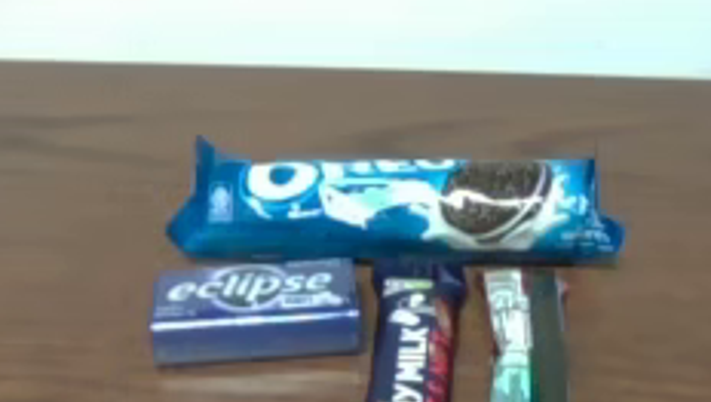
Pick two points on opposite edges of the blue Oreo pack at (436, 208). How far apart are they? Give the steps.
True size ≈ 17.3 cm
Endpoints: (192, 197), (606, 216)
Apparent size = sqrt((606 - 192)^2 + (216 - 197)^2) = 414 px
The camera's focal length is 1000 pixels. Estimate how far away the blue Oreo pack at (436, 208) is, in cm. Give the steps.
Depth = focal length * true size / apparent size = 1000 * 17.3 / 414 = 41.8 cm
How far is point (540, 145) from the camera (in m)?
0.54
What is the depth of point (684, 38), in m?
0.62
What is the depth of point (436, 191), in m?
0.41
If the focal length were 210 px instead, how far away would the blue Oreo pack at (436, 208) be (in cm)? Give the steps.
Depth = focal length * true size / apparent size = 210 * 17.3 / 414 = 8.8 cm
